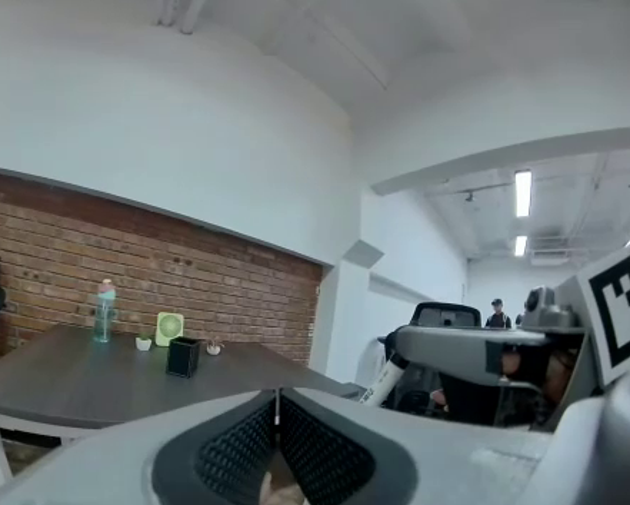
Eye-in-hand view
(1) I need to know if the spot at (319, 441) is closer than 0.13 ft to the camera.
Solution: No.
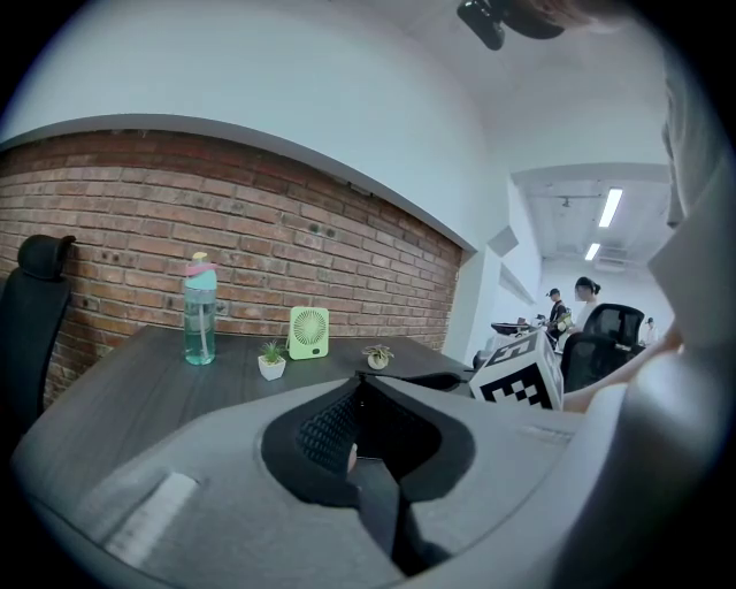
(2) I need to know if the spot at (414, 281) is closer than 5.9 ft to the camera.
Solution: Yes.
